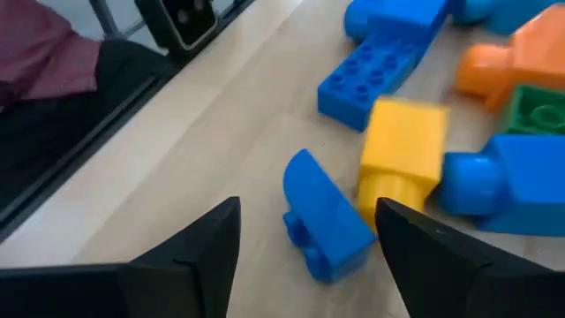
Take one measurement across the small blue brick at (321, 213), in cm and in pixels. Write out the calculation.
Actual span ≈ 2.7 cm
Edge pixels: (290, 238), (344, 197)
Apparent span = √((344 − 290)² + (238 − 197)²) = 68 px
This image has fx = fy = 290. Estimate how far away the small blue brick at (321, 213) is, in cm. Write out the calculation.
Depth = focal length × actual span ÷ apparent span = 290 × 2.7 ÷ 68 = 11.5 cm
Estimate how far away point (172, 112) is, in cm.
19.2
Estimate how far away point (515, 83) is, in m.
0.14
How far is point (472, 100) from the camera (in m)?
0.17
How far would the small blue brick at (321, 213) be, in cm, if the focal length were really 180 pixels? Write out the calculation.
Depth = focal length × actual span ÷ apparent span = 180 × 2.7 ÷ 68 = 7.1 cm
